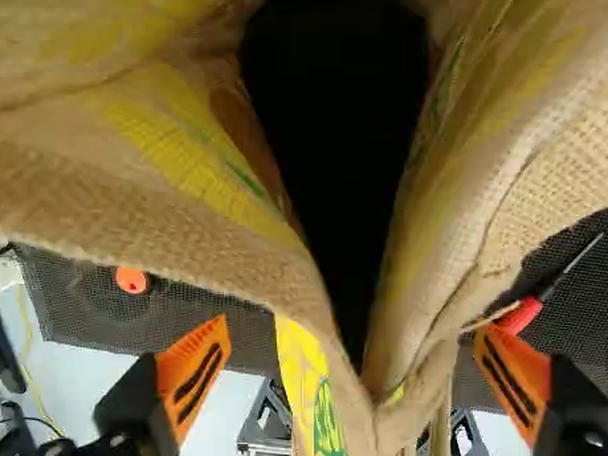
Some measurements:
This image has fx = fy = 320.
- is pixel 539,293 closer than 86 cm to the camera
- Yep
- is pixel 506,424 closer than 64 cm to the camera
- Nope
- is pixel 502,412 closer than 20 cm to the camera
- Nope
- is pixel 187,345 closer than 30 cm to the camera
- Yep
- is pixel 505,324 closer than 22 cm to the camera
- Nope
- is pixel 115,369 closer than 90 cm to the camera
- Nope
